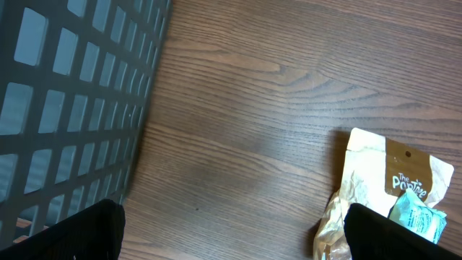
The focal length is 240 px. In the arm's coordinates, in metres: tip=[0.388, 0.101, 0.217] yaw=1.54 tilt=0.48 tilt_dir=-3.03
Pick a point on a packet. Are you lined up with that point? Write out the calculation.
Packet: at (421, 219)
Going straight down, the gripper lands at: (242, 158)
Error right in the image ≈ 0.185 m
Error up in the image ≈ -0.052 m
Image right, in the arm's axes = (cos(yaw), sin(yaw)) = (cos(1.54), sin(1.54)) = (0.031, 1.000)
Image up, in the arm's axes = (-sin(yaw), cos(yaw)) = (-1.000, 0.031)
Move = error right × image right + error up × image up = 0.185 × (0.031, 1.000) + (-0.052) × (-1.000, 0.031) = (0.058, 0.183) m
New position = tip + move = (0.388, 0.101) + (0.058, 0.183) = (0.446, 0.284) m
Length of the move = √(0.058² + 0.183²) = 0.192 m
Lined up (within 0.02 m)? 0.192 ≥ 0.02, so no
